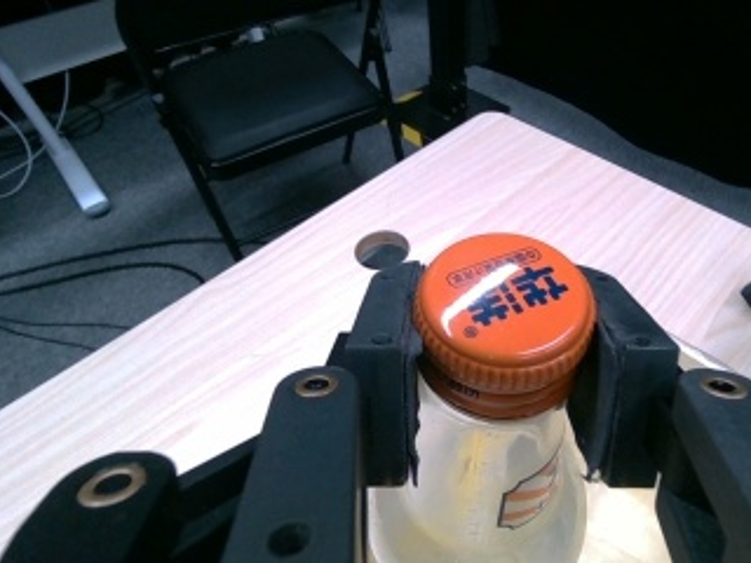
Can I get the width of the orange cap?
The orange cap: about 2.9 cm.
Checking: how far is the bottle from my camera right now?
I'd estimate 9.9 cm.
